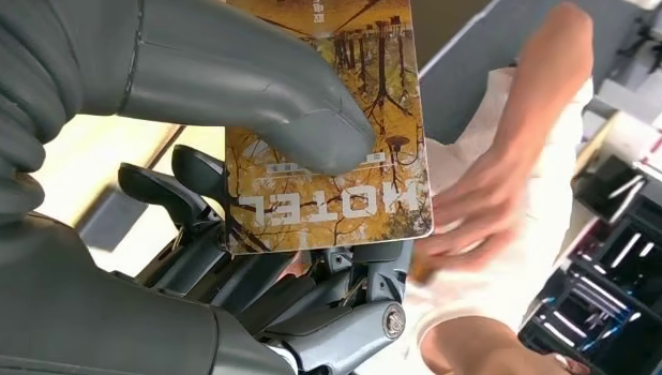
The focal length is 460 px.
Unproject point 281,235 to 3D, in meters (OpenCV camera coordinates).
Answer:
(-0.013, 0.013, 0.127)

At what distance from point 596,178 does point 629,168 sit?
0.595ft

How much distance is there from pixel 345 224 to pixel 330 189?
1.0cm

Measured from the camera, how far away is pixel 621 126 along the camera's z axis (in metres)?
2.487

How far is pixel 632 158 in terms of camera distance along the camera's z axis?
2583 mm

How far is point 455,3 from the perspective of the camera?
0.318 m

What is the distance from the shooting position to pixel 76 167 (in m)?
0.431

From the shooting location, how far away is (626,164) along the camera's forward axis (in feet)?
8.432

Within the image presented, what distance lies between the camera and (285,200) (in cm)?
12.8

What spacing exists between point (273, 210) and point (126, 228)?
1.391ft

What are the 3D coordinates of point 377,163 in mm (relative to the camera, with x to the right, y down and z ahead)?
(13, -6, 126)

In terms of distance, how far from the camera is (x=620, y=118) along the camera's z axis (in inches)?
96.69

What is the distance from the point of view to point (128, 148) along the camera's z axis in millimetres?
457

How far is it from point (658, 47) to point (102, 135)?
4855mm

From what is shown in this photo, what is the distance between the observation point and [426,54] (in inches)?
11.73

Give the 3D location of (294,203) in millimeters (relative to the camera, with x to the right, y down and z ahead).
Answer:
(-10, 4, 127)
